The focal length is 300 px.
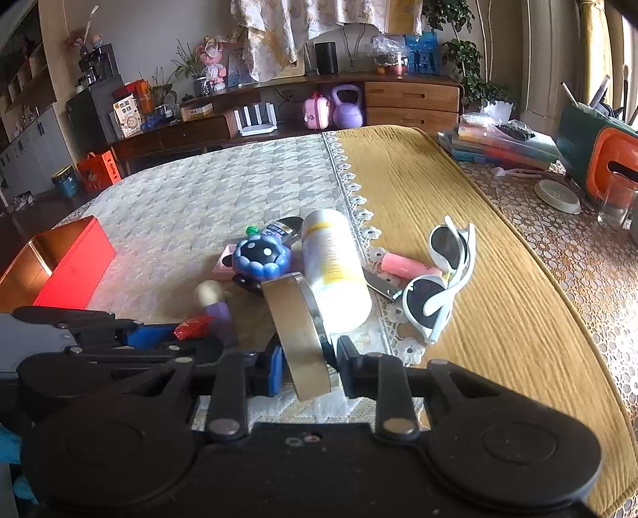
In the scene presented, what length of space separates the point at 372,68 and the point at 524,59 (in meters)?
0.929

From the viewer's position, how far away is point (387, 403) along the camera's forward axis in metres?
0.066

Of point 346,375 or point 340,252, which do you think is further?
point 340,252

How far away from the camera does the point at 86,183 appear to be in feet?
6.624

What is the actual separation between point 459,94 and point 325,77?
0.745 m

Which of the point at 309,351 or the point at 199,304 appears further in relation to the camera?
the point at 199,304

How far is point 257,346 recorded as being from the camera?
217mm

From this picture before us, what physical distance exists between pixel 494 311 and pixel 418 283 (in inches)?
2.88

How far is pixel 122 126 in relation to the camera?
1.759m

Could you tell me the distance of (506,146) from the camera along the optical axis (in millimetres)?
381

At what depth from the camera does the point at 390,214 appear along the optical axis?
32.6 cm

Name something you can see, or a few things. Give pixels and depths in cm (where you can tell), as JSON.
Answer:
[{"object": "red box", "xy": [60, 262]}, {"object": "white bottle", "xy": [333, 267], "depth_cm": 20.7}, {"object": "gold round tin", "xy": [297, 334], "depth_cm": 12.3}]

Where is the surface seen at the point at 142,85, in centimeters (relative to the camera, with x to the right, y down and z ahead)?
(-134.5, -147.3, 171.7)

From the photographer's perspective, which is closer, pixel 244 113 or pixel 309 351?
pixel 309 351

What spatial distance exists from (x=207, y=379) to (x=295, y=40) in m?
1.869

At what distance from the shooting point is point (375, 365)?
0.094 meters

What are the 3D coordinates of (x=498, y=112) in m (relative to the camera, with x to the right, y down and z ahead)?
(0.980, -0.845, 1.183)

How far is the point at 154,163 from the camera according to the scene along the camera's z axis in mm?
2084
